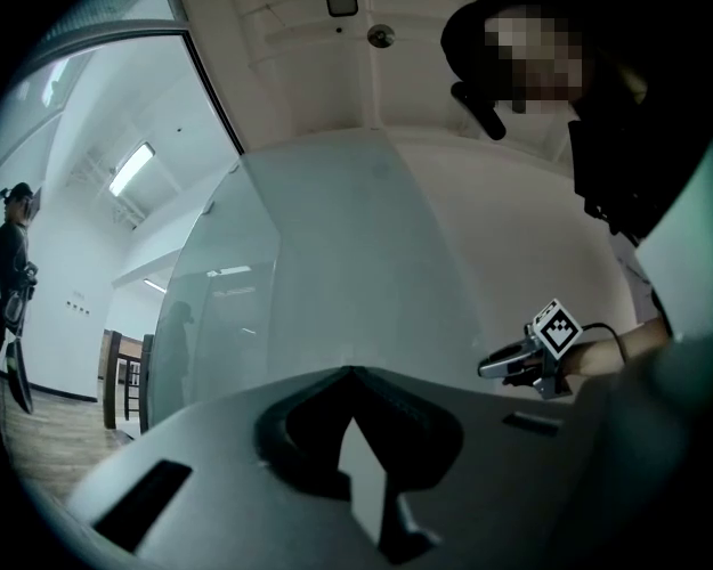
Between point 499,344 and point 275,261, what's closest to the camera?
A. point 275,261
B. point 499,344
B.

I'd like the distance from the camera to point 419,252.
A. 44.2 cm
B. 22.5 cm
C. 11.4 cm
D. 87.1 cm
A.

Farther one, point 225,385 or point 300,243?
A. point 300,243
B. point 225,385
A.

